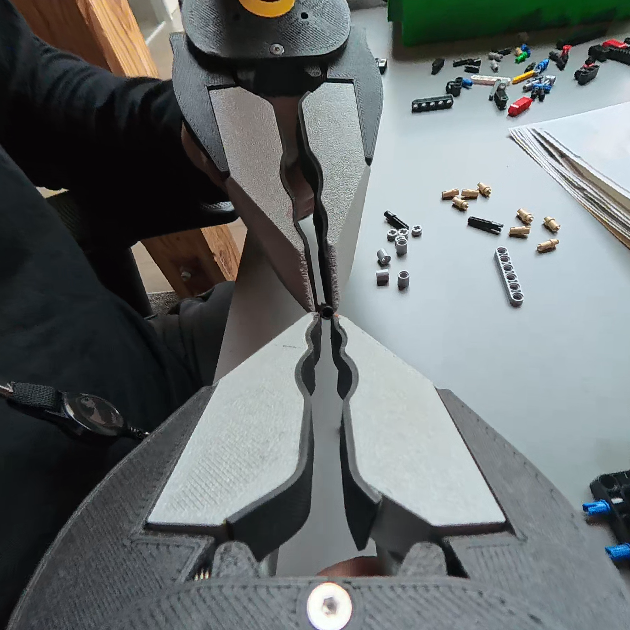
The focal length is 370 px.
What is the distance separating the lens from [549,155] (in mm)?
302

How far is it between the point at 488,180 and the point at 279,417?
28.6 cm

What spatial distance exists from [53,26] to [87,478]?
0.85 metres

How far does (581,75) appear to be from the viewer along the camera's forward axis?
0.36m

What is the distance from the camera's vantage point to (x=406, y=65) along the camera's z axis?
461mm

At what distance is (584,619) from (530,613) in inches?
0.39

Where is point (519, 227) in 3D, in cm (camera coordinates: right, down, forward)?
(13.8, -5.6, 25.1)

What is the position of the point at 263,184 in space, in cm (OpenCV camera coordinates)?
(-2.0, -5.1, 15.8)

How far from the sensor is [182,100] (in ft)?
0.55

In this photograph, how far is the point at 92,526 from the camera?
0.200ft

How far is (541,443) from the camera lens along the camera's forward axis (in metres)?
0.16

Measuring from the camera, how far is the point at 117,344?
0.25 m

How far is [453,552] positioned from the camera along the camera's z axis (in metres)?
0.06

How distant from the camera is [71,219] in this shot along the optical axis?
35.9cm

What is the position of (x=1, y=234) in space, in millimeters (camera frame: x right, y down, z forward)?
(-172, -42, 217)
